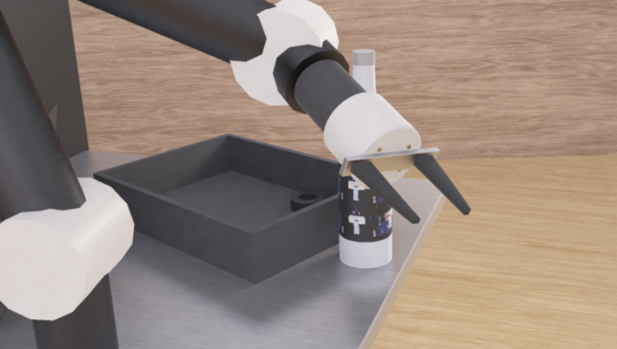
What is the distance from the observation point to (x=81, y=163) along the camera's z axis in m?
1.546

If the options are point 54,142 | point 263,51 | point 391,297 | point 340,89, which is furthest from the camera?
point 391,297

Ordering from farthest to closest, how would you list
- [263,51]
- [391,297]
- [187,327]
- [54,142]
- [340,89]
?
[391,297], [187,327], [263,51], [340,89], [54,142]

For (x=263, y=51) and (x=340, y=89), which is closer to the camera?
(x=340, y=89)

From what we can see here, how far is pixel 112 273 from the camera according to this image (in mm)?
1055

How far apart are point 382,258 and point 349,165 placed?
0.423 meters

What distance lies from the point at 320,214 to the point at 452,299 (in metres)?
1.649

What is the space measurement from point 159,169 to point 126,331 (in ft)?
1.560

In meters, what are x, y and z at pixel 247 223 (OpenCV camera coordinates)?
(-0.099, 0.080, 1.203)

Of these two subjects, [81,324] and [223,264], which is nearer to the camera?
[81,324]

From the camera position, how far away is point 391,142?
2.187 feet

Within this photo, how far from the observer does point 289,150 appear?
4.356 feet

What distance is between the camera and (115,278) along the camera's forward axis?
1040mm

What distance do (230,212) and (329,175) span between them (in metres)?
0.181

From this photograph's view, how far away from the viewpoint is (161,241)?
1151 millimetres

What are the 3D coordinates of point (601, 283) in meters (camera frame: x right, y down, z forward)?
(1.061, 0.397, 2.677)

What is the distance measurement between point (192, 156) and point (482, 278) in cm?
166.7

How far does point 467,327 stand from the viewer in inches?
95.65

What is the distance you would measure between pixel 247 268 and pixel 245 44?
37.0cm

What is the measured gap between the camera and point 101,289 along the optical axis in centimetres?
70.3

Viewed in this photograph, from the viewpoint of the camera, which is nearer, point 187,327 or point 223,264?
point 187,327

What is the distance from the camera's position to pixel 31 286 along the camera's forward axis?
2.157ft

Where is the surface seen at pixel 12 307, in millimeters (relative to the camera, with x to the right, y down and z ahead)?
(-269, 121, 669)
